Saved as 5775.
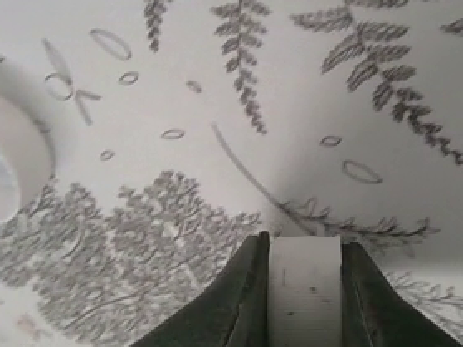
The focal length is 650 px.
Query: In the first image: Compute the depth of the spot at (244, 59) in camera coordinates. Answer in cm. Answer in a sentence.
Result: From the look of it, the spot at (244, 59) is 13.1 centimeters from the camera.
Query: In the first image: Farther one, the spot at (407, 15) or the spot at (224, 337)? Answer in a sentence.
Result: Between the spot at (224, 337) and the spot at (407, 15), the one that lies farther from the camera is the spot at (407, 15).
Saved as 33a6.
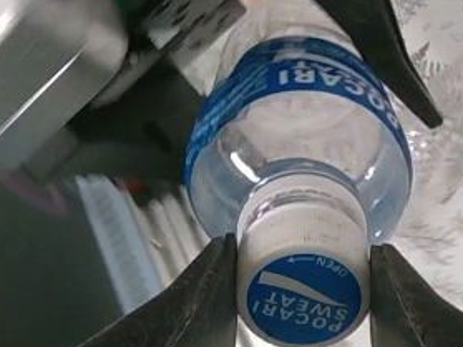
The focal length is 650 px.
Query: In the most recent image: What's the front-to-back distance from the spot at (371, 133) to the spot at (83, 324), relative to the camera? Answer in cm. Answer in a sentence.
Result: Along the viewing axis, the spot at (83, 324) lies beyond the spot at (371, 133) by 39.4 centimeters.
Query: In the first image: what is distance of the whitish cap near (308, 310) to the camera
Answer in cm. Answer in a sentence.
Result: The whitish cap near (308, 310) appears at a camera distance of 12.8 centimeters.
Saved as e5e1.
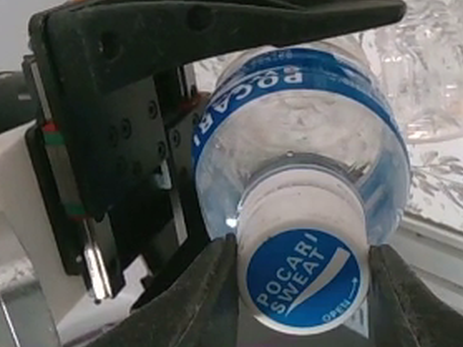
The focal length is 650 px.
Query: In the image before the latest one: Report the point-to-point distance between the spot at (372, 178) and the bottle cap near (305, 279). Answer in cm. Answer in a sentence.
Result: The 3D distance between the spot at (372, 178) and the bottle cap near (305, 279) comes to 4.8 centimeters.
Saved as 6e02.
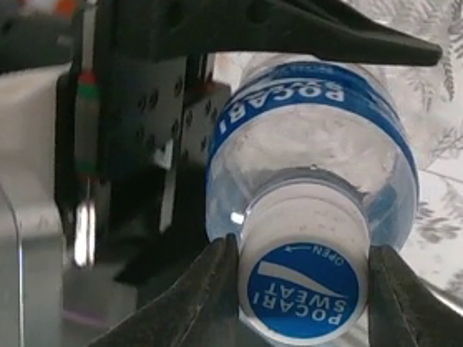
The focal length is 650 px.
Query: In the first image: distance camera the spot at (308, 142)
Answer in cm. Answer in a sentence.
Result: The distance from the camera to the spot at (308, 142) is 13.6 centimeters.
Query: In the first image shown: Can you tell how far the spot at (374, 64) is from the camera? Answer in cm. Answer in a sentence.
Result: The picture puts the spot at (374, 64) at a depth of 11.9 centimeters.
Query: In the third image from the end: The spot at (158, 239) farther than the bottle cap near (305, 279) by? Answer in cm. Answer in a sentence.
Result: Relative to the camera, the spot at (158, 239) is deeper than the bottle cap near (305, 279) by 41.1 centimeters.
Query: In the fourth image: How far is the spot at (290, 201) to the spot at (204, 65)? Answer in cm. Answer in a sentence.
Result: From the spot at (290, 201) to the spot at (204, 65) it is 12.6 centimeters.
